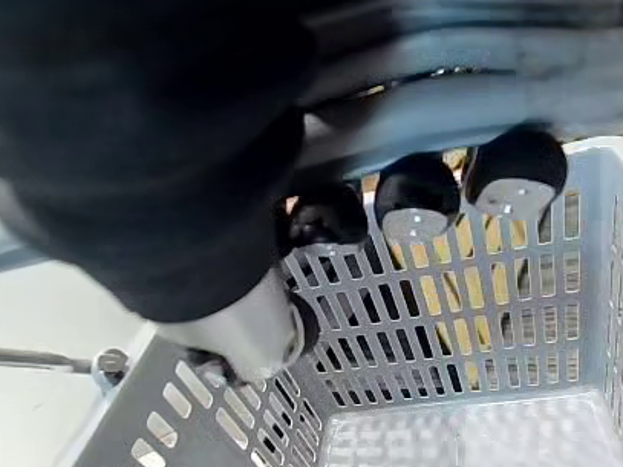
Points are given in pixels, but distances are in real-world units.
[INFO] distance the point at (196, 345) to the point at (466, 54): 7.2 cm
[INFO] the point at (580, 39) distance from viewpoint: 6.9 cm
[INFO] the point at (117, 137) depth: 5.3 cm
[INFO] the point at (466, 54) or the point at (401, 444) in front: the point at (466, 54)
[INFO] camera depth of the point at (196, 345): 9.2 cm
